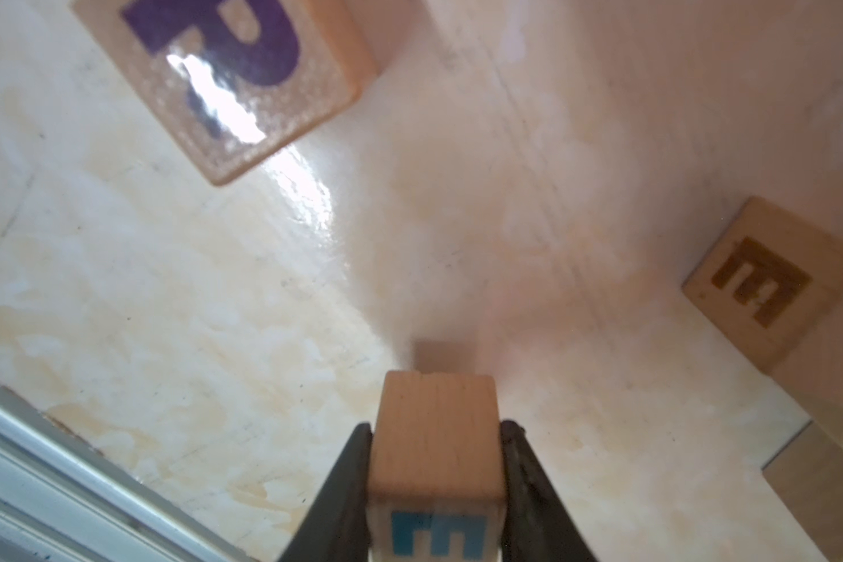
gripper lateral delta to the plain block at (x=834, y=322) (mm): right: 81
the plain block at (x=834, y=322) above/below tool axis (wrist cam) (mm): up: 37
